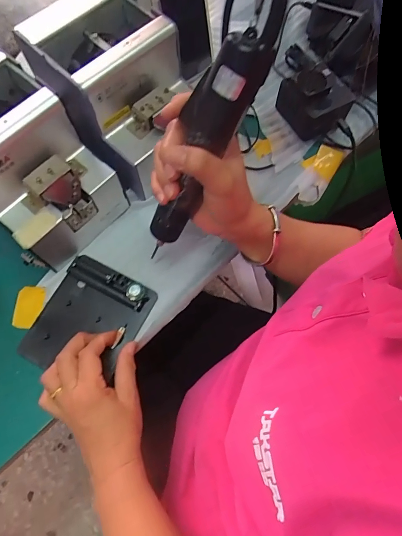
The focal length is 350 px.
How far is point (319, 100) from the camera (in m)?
0.443
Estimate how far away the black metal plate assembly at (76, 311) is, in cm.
39.9
